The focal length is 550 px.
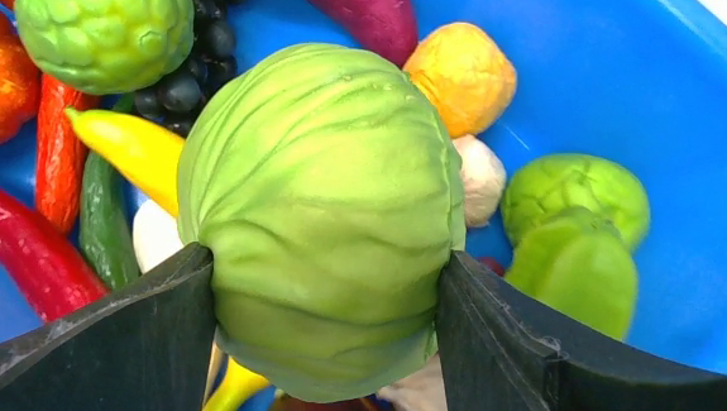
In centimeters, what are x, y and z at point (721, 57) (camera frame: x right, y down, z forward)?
(13.8, -5.7, 21.6)

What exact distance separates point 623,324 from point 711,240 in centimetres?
5.6

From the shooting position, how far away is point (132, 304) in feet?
0.308

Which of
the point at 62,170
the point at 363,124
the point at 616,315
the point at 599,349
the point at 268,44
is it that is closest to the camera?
the point at 599,349

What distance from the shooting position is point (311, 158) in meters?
0.120

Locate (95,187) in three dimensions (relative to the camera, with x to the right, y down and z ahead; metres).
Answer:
(-0.136, -0.009, 0.269)

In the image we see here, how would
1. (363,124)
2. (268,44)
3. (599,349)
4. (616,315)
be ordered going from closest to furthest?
(599,349)
(363,124)
(616,315)
(268,44)

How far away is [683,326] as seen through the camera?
0.703 ft

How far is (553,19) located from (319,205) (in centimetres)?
19.0

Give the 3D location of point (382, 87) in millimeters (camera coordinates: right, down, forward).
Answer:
(4, -28, 132)

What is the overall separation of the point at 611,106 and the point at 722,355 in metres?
0.122

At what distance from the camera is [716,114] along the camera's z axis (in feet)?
0.761

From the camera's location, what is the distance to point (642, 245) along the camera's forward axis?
26.9 cm

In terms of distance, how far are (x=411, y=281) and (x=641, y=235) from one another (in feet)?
0.615

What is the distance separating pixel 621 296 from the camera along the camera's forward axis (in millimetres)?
219

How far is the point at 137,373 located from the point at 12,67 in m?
0.234

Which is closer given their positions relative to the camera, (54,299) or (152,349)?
(152,349)

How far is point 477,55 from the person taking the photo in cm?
27.4

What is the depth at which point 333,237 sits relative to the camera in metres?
0.116

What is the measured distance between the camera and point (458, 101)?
276 mm

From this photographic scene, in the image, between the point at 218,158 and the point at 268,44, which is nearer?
the point at 218,158

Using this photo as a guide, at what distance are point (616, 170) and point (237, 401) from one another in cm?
21.4
